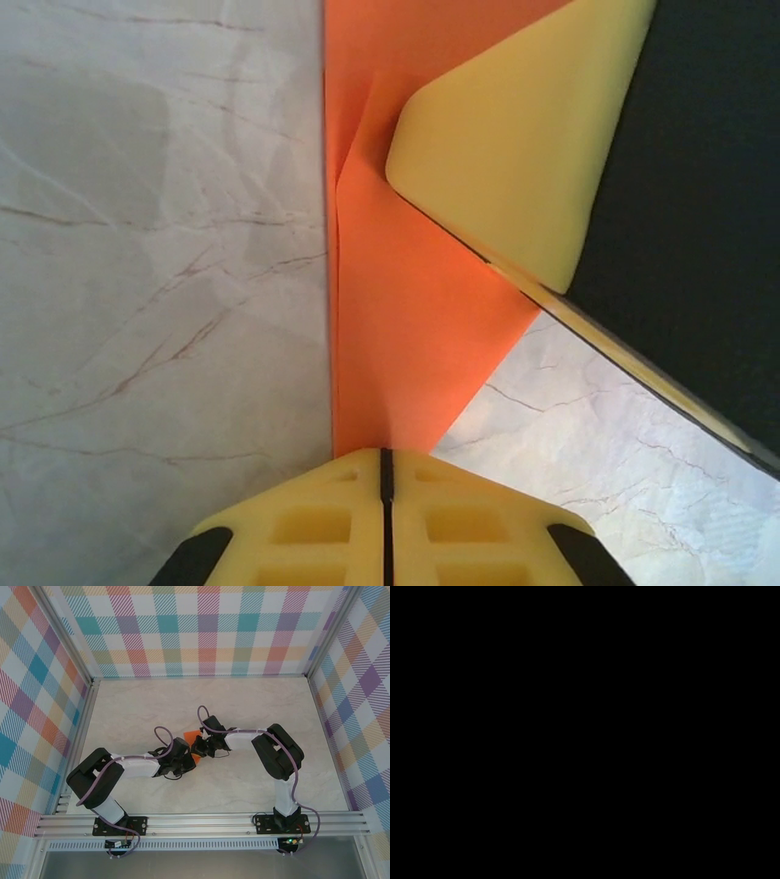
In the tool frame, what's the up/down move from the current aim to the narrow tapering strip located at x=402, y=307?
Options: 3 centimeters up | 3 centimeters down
3 centimeters up

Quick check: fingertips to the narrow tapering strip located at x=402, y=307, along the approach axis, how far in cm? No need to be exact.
1 centimeter

